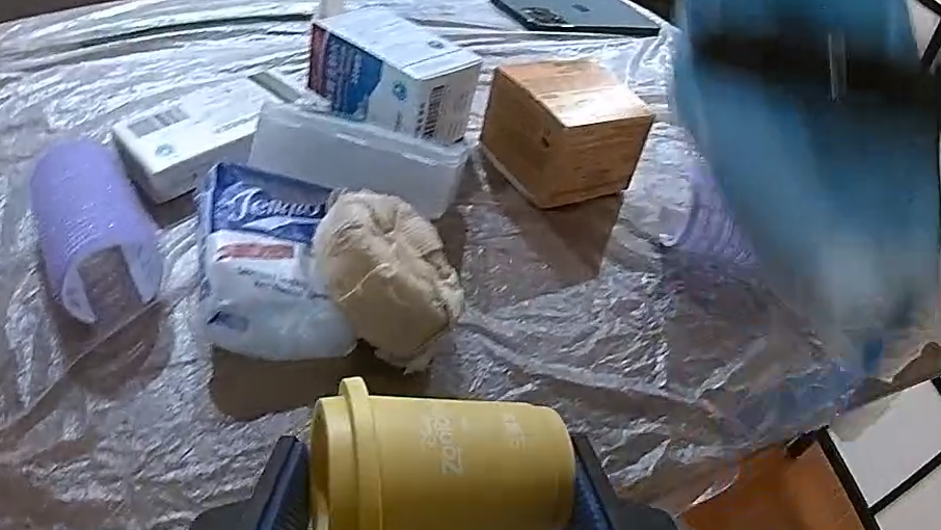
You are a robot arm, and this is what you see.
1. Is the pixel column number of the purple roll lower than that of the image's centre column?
yes
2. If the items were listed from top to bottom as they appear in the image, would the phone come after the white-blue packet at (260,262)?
no
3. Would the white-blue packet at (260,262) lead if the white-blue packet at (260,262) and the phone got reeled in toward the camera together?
yes
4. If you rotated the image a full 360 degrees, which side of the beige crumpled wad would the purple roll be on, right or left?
left
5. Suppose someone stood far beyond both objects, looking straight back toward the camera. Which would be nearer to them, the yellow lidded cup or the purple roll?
the purple roll
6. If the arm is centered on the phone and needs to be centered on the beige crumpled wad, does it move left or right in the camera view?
left
